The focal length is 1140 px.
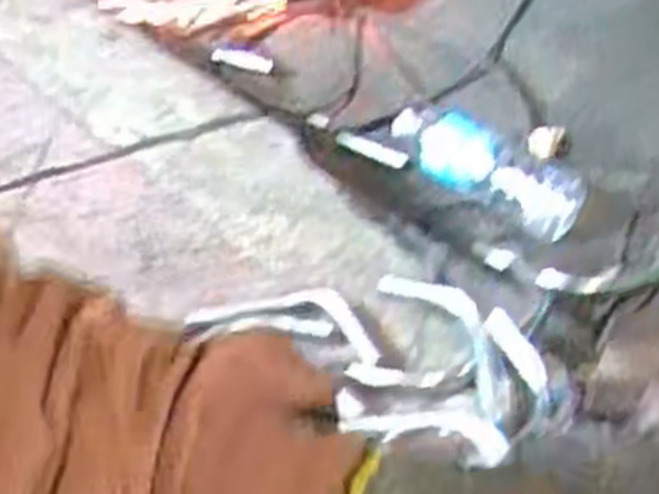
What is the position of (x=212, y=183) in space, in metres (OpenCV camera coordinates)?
(-0.120, -0.065, 1.181)

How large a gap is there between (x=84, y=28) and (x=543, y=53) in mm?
631

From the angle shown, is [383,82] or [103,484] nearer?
[103,484]

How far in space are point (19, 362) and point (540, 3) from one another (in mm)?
1402

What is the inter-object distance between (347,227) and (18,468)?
0.834 metres

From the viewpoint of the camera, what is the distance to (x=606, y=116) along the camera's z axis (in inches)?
60.87

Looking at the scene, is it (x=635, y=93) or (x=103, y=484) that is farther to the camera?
(x=635, y=93)

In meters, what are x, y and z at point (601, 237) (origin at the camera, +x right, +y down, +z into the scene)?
(0.309, -0.011, 1.273)

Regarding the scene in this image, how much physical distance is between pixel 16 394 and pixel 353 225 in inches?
33.13

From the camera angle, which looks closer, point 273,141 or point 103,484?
point 103,484

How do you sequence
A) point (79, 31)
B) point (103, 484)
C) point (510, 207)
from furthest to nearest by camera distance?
1. point (79, 31)
2. point (510, 207)
3. point (103, 484)

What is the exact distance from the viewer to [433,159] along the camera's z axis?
1.403 meters

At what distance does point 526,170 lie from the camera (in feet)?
4.333

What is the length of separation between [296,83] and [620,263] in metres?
0.650

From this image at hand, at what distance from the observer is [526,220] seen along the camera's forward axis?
1.296 meters

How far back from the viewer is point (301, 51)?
170.4 cm

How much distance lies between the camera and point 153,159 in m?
1.230

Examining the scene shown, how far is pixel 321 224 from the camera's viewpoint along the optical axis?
1152 millimetres

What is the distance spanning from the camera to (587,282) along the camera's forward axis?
4.062 feet

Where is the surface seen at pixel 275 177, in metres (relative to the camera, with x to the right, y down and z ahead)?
(-0.055, -0.071, 1.172)

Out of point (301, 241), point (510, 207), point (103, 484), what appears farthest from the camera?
point (510, 207)

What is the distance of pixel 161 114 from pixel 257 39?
444 millimetres

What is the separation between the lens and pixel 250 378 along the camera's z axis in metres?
0.309
